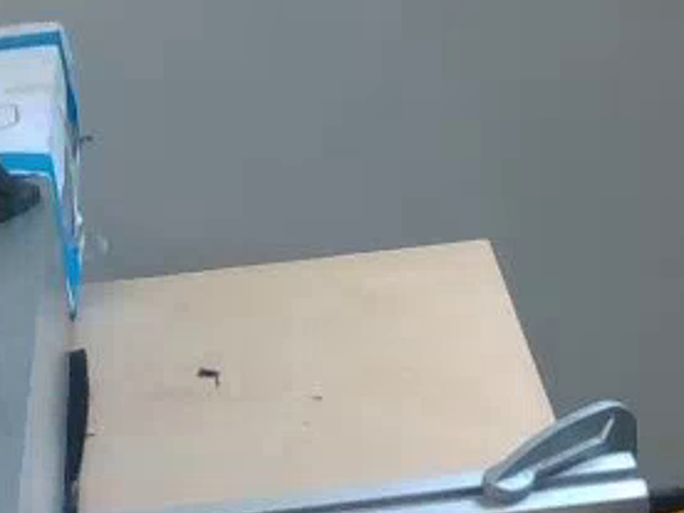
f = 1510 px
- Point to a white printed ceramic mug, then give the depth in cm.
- I can't spot any white printed ceramic mug.
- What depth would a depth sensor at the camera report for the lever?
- Looks like 60.8 cm.
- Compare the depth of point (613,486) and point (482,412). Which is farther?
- Point (482,412) is further.
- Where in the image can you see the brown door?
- I don't see the brown door anywhere in the frame.
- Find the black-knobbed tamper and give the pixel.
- I don't see any black-knobbed tamper in this image.
